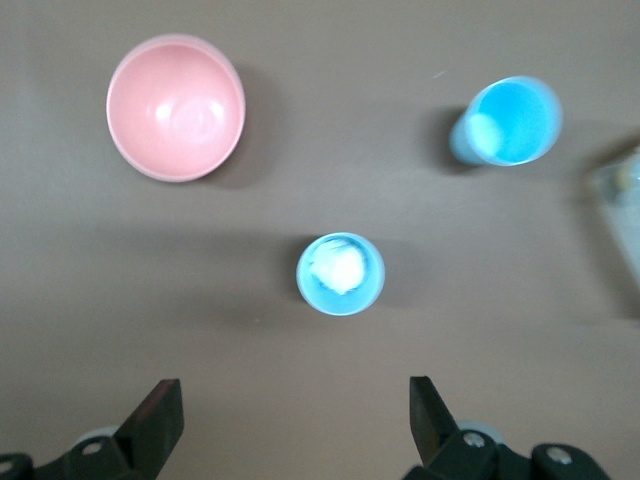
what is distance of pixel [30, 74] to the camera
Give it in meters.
0.421
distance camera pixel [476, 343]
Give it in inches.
17.1
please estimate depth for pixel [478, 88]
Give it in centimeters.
41.3
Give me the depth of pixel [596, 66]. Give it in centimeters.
40.9
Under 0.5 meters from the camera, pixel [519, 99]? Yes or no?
Yes
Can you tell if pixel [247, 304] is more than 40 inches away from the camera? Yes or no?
No
